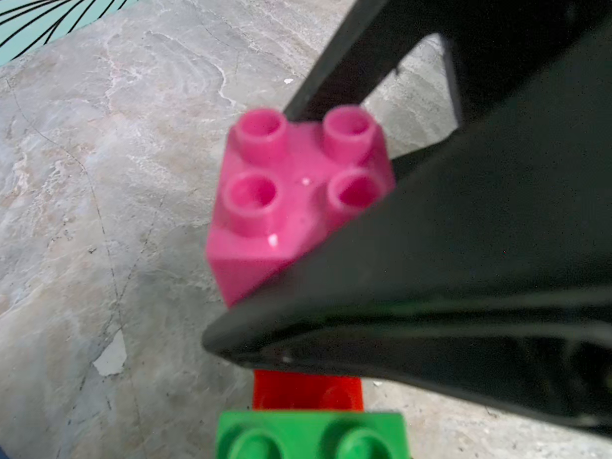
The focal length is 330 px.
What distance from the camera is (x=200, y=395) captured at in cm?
14.6

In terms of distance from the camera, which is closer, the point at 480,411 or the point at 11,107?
the point at 480,411

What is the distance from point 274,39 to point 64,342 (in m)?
0.309

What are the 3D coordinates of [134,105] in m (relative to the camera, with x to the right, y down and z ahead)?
(-0.143, -0.096, 0.285)

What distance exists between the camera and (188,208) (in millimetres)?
215

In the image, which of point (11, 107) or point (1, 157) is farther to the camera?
point (11, 107)

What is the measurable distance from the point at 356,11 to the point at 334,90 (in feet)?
0.043

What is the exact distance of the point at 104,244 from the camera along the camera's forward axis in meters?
0.199

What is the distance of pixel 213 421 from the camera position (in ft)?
0.457

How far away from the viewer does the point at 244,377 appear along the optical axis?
5.92 inches

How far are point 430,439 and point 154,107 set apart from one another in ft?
0.953

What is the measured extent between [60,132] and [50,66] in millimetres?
109

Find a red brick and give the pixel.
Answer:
(307, 391)

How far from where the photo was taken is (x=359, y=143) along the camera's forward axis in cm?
6.1

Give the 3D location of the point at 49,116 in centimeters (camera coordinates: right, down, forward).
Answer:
(-20.9, -8.5, 27.9)

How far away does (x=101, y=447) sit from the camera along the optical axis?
5.27 inches

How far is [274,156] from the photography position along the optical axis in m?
0.061

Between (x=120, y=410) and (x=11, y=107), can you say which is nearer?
(x=120, y=410)
